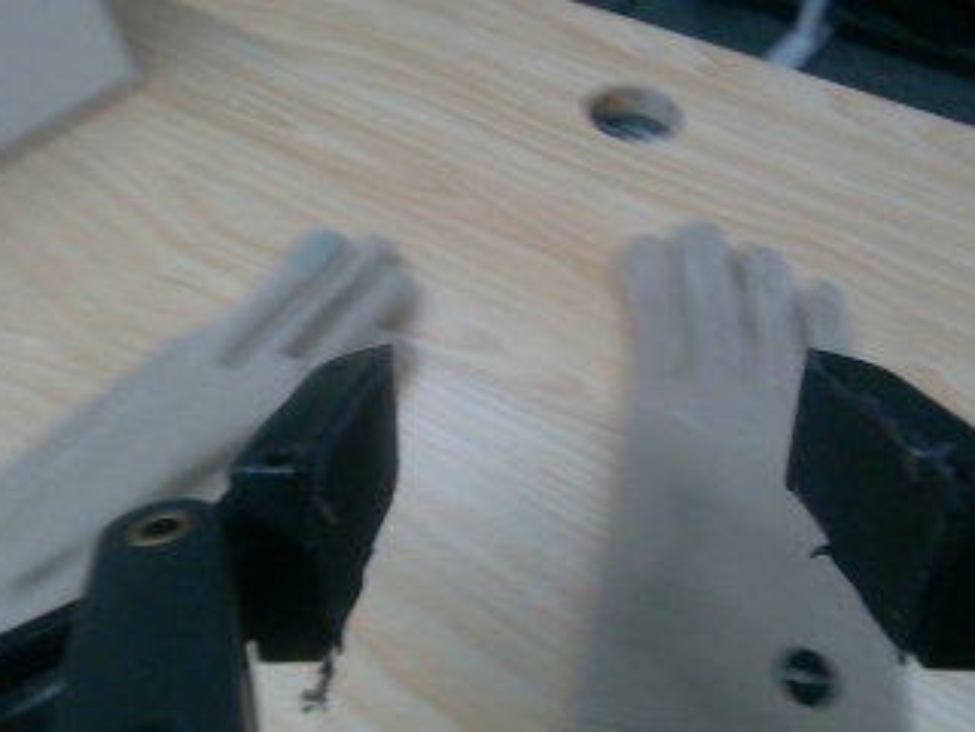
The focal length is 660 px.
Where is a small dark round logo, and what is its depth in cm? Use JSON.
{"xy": [811, 678], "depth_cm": 17.6}
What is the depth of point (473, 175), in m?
0.32
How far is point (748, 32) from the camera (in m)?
1.56
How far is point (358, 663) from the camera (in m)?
0.19
